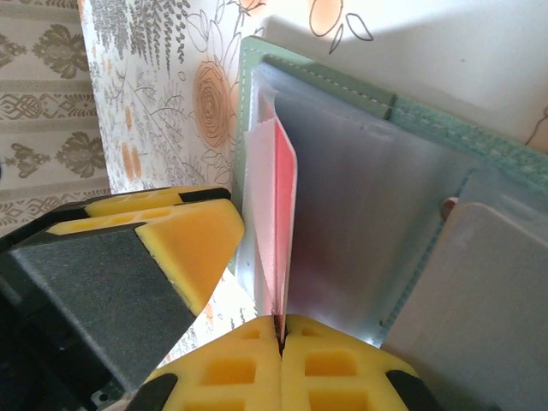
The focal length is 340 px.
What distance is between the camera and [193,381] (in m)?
0.061

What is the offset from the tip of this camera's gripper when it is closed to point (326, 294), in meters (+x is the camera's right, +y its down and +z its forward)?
(0.015, -0.007, 0.013)

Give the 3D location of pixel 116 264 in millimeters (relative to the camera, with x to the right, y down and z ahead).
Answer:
(-48, 18, 99)

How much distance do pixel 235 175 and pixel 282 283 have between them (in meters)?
0.071

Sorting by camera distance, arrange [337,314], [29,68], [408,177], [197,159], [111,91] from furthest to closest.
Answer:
[29,68] → [111,91] → [197,159] → [337,314] → [408,177]

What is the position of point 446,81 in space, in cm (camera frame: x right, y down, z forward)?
(3.4, -2.5, 6.6)

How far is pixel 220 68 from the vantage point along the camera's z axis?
0.461 ft

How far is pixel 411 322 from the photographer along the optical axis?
77 millimetres

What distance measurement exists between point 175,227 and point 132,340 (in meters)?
0.038

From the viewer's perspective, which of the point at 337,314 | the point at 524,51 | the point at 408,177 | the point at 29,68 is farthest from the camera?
the point at 29,68

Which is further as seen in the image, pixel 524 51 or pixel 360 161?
pixel 360 161

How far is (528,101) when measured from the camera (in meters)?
0.056

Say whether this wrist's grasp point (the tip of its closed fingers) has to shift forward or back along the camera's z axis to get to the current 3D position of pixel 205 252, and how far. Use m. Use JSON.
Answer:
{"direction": "forward", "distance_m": 0.020}

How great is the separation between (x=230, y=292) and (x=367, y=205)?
113 mm

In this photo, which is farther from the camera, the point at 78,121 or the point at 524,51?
the point at 78,121

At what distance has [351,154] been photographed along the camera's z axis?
0.089 metres

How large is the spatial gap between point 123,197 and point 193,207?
0.167 feet

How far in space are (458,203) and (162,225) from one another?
0.080m

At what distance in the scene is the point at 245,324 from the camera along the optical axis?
0.083 metres

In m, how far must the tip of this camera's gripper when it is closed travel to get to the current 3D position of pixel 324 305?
0.021

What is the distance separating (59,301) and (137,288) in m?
0.022

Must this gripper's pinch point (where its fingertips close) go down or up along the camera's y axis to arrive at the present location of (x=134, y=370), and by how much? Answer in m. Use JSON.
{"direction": "down", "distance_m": 0.017}

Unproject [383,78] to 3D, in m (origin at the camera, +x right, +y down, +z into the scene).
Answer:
(0.025, -0.030, 0.078)

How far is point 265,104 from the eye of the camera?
0.111 meters

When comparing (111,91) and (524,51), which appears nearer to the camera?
(524,51)

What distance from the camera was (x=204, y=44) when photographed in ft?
0.486

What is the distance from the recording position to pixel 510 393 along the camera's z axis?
6.2cm
